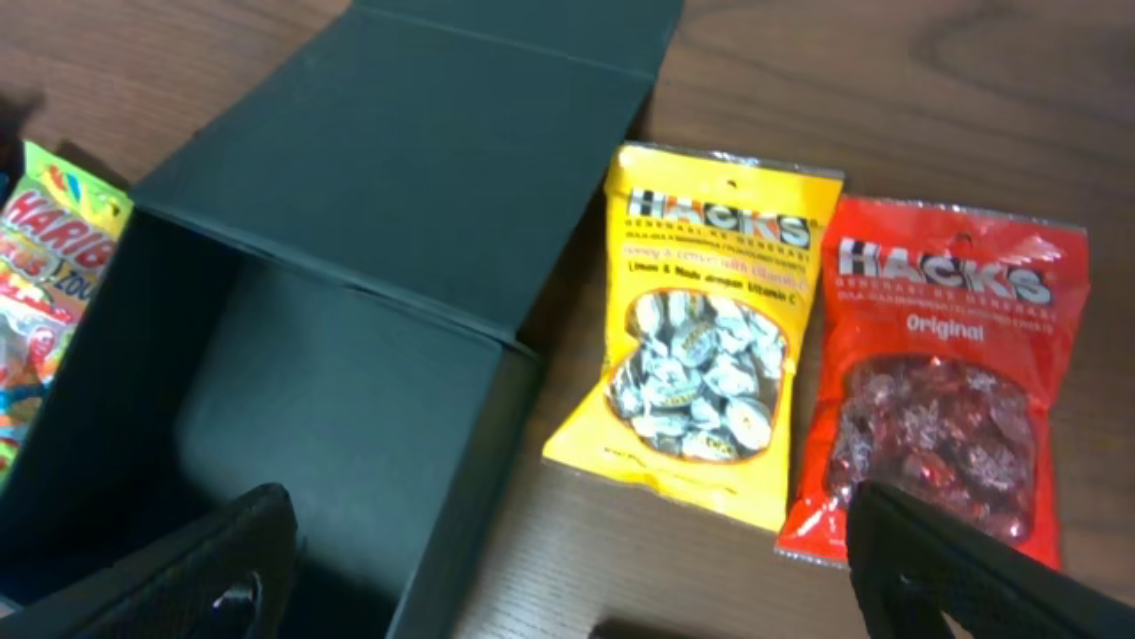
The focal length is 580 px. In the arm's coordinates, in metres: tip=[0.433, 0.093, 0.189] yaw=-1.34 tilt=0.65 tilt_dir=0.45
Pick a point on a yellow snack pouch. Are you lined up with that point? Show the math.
Yellow snack pouch: at (676, 428)
Where the gripper would land, going straight down: (625, 468)
Error right in the image ≈ 0.024 m
Error up in the image ≈ 0.018 m
Image right, in the arm's axes = (cos(yaw), sin(yaw)) = (cos(-1.34), sin(-1.34)) = (0.229, -0.973)
Image up, in the arm's axes = (-sin(yaw), cos(yaw)) = (0.973, 0.229)
Move = error right × image right + error up × image up = 0.024 × (0.229, -0.973) + 0.018 × (0.973, 0.229) = (0.023, -0.019) m
Target = tip + move = (0.433, 0.093) + (0.023, -0.019) = (0.456, 0.074) m
Distance to move = √(0.023² + (-0.019)²) = 0.030 m
Lined up (within 0.02 m)? 0.030 ≥ 0.02, so no
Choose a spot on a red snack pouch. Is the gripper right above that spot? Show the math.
Red snack pouch: at (954, 283)
Where the gripper would land, going straight down: (625, 468)
Error right in the image ≈ 0.148 m
Error up in the image ≈ 0.081 m
Image right, in the arm's axes = (cos(yaw), sin(yaw)) = (cos(-1.34), sin(-1.34)) = (0.229, -0.973)
Image up, in the arm's axes = (-sin(yaw), cos(yaw)) = (0.973, 0.229)
Move = error right × image right + error up × image up = 0.148 × (0.229, -0.973) + 0.081 × (0.973, 0.229) = (0.113, -0.125) m
Target = tip + move = (0.433, 0.093) + (0.113, -0.125) = (0.546, -0.032) m
Distance to move = √(0.113² + (-0.125)²) = 0.169 m
Lined up (within 0.02 m)? 0.169 ≥ 0.02, so no
